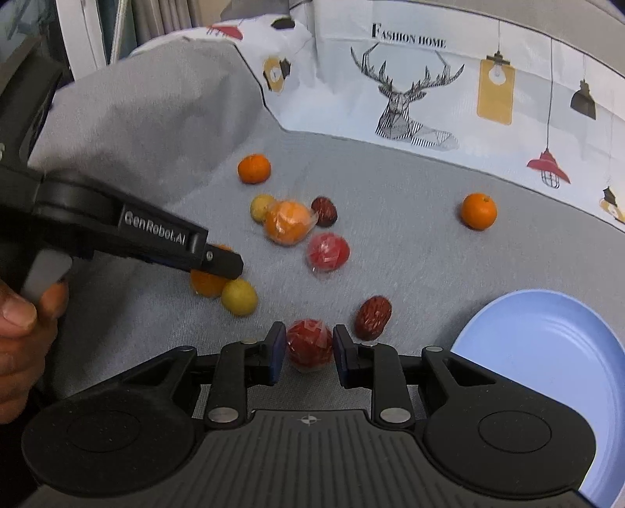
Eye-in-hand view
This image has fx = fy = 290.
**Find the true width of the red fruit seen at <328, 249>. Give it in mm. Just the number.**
34

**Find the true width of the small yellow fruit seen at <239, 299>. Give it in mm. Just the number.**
28

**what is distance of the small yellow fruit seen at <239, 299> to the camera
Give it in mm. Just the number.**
202

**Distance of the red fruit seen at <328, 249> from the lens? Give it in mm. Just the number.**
224

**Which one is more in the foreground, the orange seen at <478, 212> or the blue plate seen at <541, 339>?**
blue plate

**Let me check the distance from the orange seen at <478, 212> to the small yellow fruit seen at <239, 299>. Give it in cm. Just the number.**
23.3

